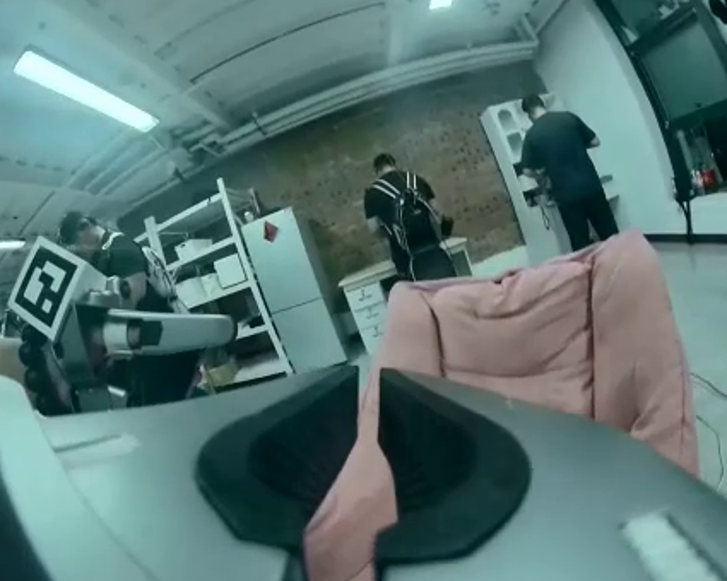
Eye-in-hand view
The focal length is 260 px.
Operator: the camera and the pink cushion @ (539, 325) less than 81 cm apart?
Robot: Yep.
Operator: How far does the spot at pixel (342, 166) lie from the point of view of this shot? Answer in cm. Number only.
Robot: 252.1
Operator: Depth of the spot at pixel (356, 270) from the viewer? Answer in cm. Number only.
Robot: 274.6
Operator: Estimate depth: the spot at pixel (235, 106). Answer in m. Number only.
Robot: 2.167
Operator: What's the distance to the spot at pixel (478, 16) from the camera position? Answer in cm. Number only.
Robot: 153.1
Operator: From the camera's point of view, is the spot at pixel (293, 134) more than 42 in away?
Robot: Yep.
